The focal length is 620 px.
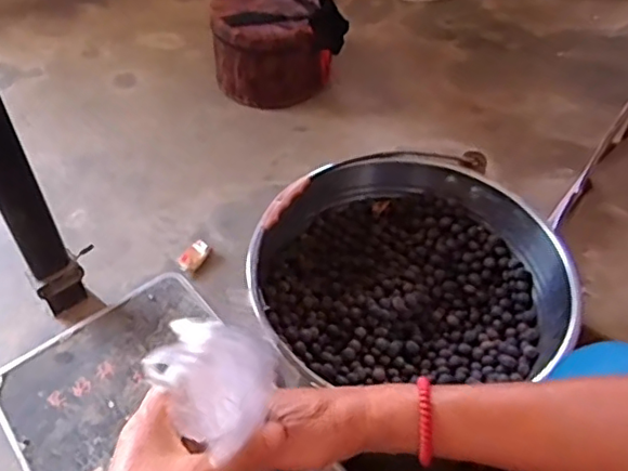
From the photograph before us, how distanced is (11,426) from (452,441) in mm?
590

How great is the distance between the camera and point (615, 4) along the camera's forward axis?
1.565 metres

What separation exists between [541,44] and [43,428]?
1289 millimetres

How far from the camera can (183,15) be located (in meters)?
1.498

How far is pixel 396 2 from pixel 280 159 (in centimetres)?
66.4

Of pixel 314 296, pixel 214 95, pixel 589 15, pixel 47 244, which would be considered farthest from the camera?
pixel 589 15

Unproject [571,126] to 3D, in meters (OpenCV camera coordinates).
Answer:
(0.480, -0.211, 1.283)

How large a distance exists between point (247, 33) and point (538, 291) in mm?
745

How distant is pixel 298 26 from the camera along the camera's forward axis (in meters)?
1.181

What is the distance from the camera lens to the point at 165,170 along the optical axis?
1.190 m

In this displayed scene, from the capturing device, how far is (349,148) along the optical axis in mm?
1238

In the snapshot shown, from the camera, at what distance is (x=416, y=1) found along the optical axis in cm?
161.6

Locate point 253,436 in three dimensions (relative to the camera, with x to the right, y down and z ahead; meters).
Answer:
(-0.037, 0.118, 0.363)

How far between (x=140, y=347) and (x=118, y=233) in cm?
31.7

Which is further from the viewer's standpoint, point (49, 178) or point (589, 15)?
point (589, 15)

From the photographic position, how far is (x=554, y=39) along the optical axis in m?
1.475

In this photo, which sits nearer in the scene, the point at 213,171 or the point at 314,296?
the point at 314,296

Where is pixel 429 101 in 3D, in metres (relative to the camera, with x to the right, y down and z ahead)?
(0.230, -0.280, 1.339)

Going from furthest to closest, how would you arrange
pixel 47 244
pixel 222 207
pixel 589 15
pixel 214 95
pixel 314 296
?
1. pixel 589 15
2. pixel 214 95
3. pixel 222 207
4. pixel 47 244
5. pixel 314 296

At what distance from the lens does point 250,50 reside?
1.202m

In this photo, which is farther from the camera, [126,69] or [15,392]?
[126,69]

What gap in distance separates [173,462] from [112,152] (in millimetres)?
968

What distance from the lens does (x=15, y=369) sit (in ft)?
2.581
